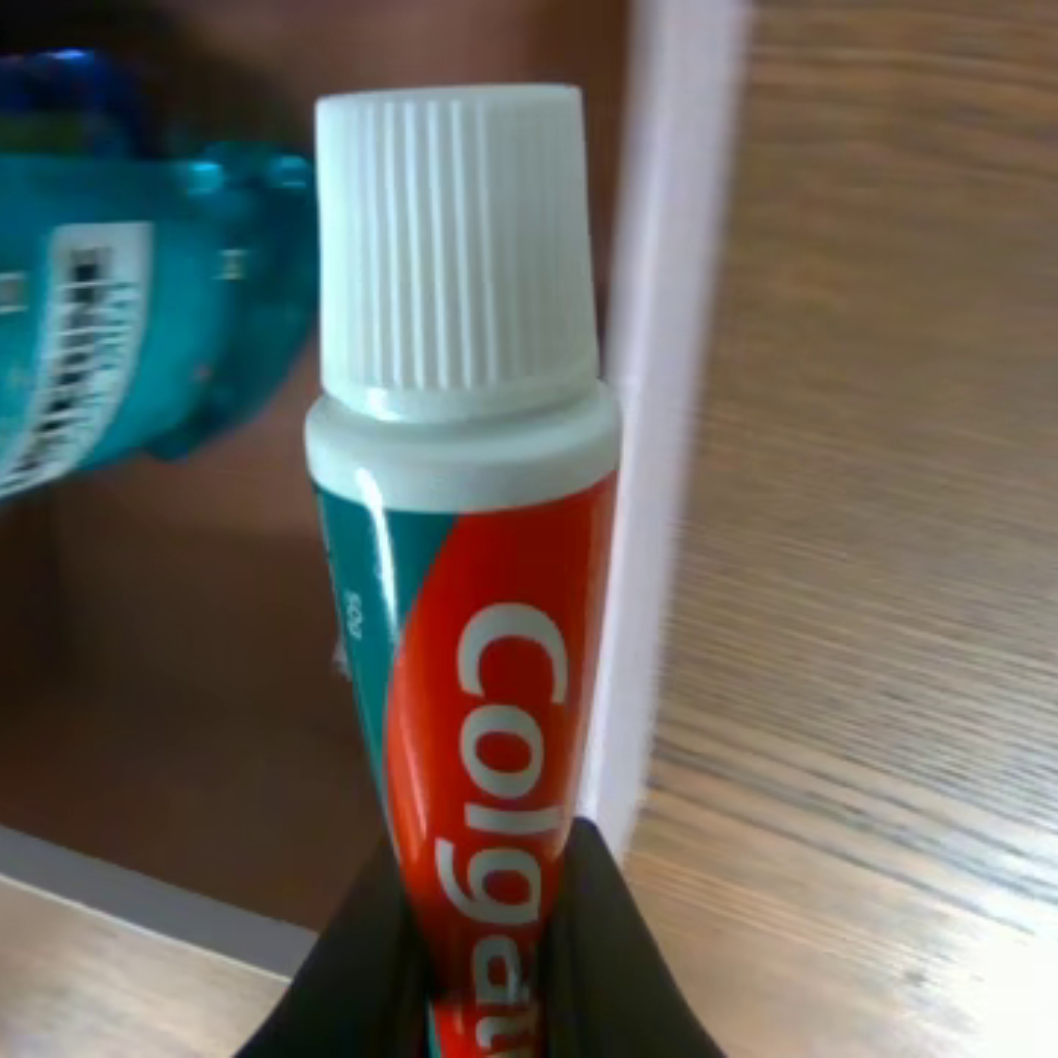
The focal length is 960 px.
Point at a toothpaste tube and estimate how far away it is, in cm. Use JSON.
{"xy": [465, 412], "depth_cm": 6.1}
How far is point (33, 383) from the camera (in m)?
0.16
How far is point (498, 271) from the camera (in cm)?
6.0
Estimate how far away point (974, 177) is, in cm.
18.6
